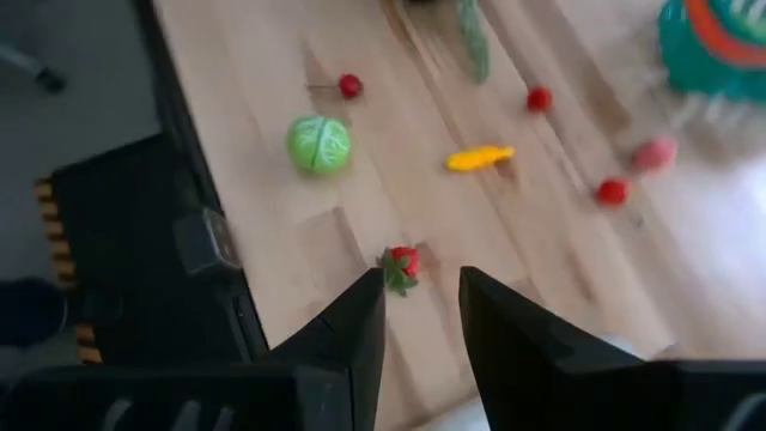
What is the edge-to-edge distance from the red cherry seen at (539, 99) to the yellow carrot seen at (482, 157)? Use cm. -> 5.0 cm
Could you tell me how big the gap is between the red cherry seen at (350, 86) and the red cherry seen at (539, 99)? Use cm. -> 15.9 cm
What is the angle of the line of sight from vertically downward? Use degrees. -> 17 degrees
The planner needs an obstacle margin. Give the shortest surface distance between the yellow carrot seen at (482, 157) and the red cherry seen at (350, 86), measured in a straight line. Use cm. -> 10.4 cm
